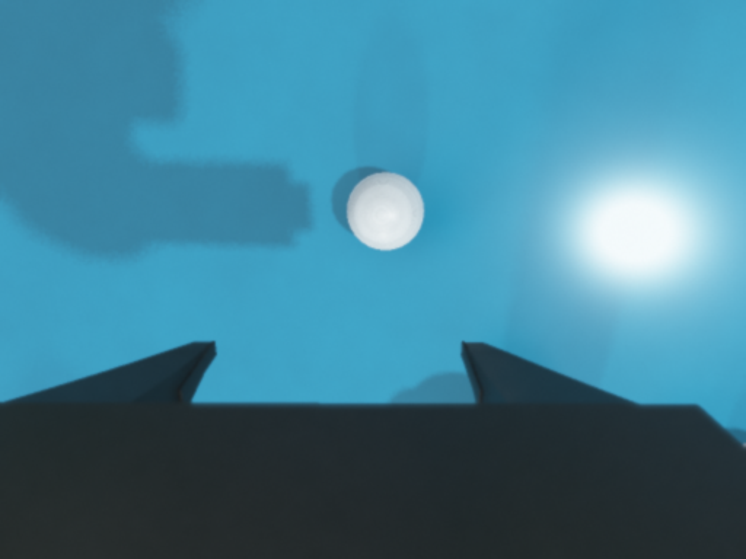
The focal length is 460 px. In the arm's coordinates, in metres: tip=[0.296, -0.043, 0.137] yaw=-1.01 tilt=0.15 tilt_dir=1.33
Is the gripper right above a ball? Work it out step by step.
Ball: at (385, 211)
Going straight down, the gripper lands at: (390, 245)
Error right in the picture ≈ 0.001 m
Error up in the picture ≈ 0.024 m
Picture right, in the arm's axes = (cos(yaw), sin(yaw)) = (cos(-1.01), sin(-1.01)) = (0.532, -0.847)
Picture up, in the arm's axes = (-sin(yaw), cos(yaw)) = (0.847, 0.532)
Move = error right × picture right + error up × picture up = 0.001 × (0.532, -0.847) + 0.024 × (0.847, 0.532) = (0.021, 0.012) m
Goal = tip + move = (0.296, -0.043) + (0.021, 0.012) = (0.317, -0.031) m
Length of the move = √(0.021² + 0.012²) = 0.024 m
Lined up (within 0.02 m)? 0.024 ≥ 0.02, so no
